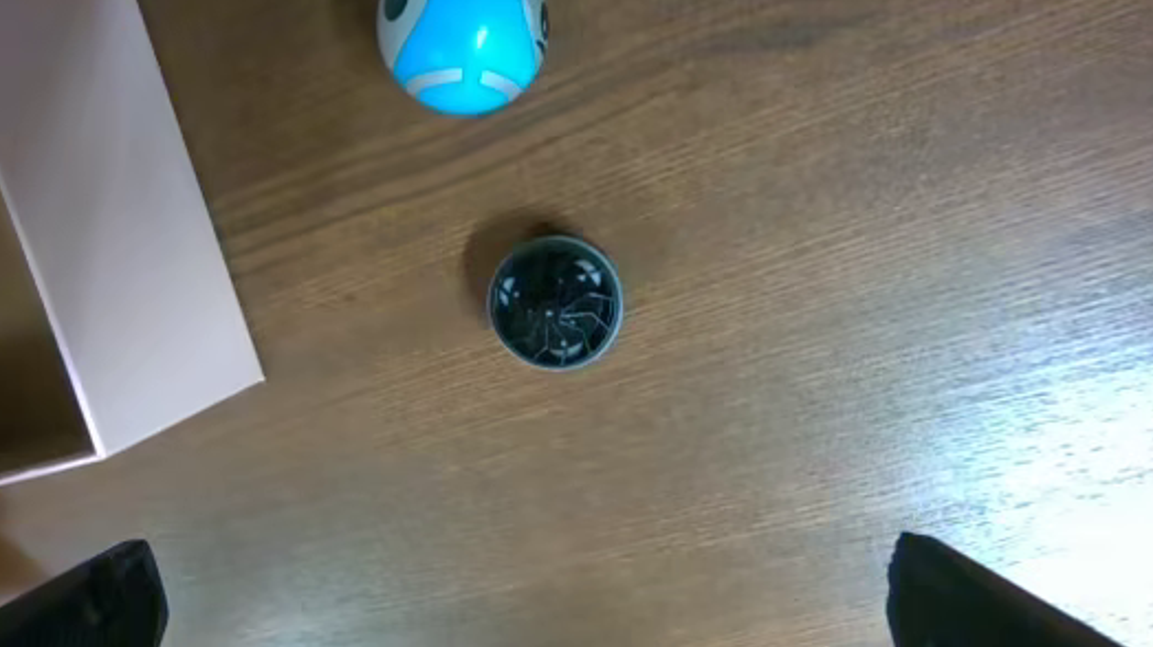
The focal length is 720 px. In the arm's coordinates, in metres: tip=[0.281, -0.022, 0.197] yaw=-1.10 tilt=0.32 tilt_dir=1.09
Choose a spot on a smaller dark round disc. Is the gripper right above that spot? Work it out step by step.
Smaller dark round disc: at (553, 291)
Going straight down, the gripper lands at: (598, 330)
Error right in the image ≈ -0.017 m
Error up in the image ≈ 0.014 m
Image right, in the arm's axes = (cos(yaw), sin(yaw)) = (cos(-1.10), sin(-1.10)) = (0.454, -0.891)
Image up, in the arm's axes = (-sin(yaw), cos(yaw)) = (0.891, 0.454)
Move = error right · image right + error up · image up = -0.017 · (0.454, -0.891) + 0.014 · (0.891, 0.454) = (0.005, 0.022) m
Goal = tip + move = (0.281, -0.022) + (0.005, 0.022) = (0.286, 0.000) m
Distance to move = √(0.005² + 0.022²) = 0.023 m
Lined up (within 0.02 m)? 0.023 ≥ 0.02, so no
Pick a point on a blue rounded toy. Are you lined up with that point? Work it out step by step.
Blue rounded toy: at (460, 16)
Going straight down, the gripper lands at: (598, 330)
Error right in the image ≈ -0.044 m
Error up in the image ≈ 0.107 m
Image right, in the arm's axes = (cos(yaw), sin(yaw)) = (cos(-1.10), sin(-1.10)) = (0.454, -0.891)
Image up, in the arm's axes = (-sin(yaw), cos(yaw)) = (0.891, 0.454)
Move = error right · image right + error up · image up = -0.044 · (0.454, -0.891) + 0.107 · (0.891, 0.454) = (0.075, 0.088) m
Goal = tip + move = (0.281, -0.022) + (0.075, 0.088) = (0.356, 0.066) m
Distance to move = √(0.075² + 0.088²) = 0.116 m
Lined up (within 0.02 m)? 0.116 ≥ 0.02, so no
